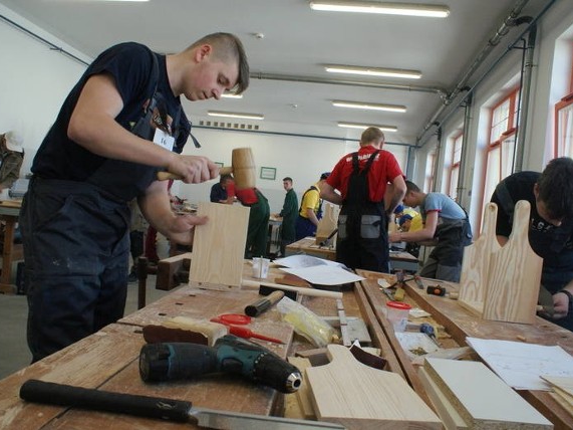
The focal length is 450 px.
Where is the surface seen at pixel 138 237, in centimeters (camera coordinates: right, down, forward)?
(-183, 28, 556)

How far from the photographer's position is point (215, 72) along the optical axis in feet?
4.60

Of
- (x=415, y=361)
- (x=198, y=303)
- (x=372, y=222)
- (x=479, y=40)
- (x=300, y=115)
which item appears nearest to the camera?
(x=415, y=361)

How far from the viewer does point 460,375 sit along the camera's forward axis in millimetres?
819

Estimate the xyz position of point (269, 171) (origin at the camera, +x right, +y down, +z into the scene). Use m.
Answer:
(-0.49, -1.24, 12.78)

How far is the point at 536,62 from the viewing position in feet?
16.5

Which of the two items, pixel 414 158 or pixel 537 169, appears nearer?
pixel 537 169

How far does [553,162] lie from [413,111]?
8502mm

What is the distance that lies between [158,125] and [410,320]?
40.9 inches

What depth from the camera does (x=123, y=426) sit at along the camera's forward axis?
0.57 metres

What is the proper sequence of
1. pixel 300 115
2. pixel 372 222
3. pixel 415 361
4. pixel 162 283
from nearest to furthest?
pixel 415 361, pixel 162 283, pixel 372 222, pixel 300 115

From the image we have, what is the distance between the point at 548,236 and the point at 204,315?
63.7 inches

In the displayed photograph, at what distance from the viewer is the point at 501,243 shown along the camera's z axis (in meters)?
2.15

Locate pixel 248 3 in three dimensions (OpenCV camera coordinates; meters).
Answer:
(-0.47, -2.60, 5.52)

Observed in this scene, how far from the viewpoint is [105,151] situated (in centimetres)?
108

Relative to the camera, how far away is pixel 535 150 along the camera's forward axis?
4.90m

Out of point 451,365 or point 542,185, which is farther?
point 542,185

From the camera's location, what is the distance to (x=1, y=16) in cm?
636

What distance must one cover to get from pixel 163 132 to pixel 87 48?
8.01 meters

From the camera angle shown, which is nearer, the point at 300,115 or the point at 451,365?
the point at 451,365

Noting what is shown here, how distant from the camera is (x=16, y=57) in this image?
22.4 ft

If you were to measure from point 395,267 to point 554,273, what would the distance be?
2.86m

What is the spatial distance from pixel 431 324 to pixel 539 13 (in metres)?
4.82
